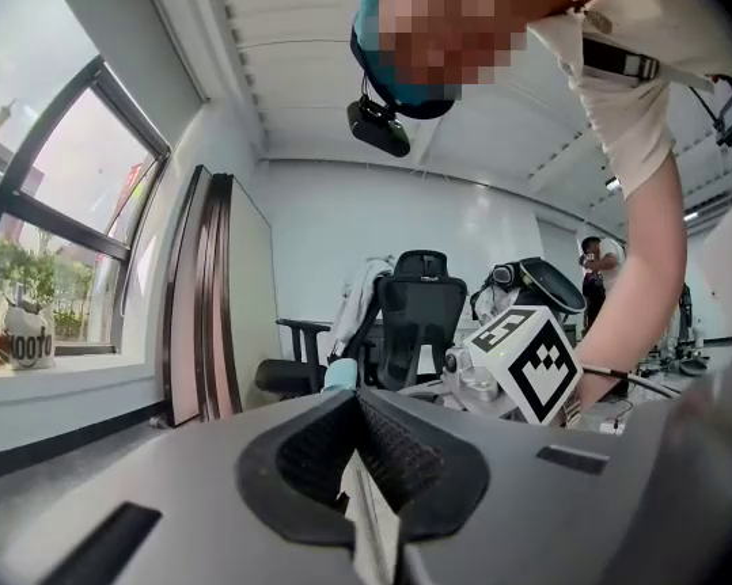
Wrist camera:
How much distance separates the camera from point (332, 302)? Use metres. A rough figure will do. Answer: About 2.21 m from the camera.
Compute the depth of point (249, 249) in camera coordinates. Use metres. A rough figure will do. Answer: Looks like 1.58 m.
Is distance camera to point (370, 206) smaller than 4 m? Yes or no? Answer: Yes
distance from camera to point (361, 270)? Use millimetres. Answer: That's 1330 mm.
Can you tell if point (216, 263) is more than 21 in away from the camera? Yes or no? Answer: Yes
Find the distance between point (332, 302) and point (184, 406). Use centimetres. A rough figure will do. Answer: ~163 cm
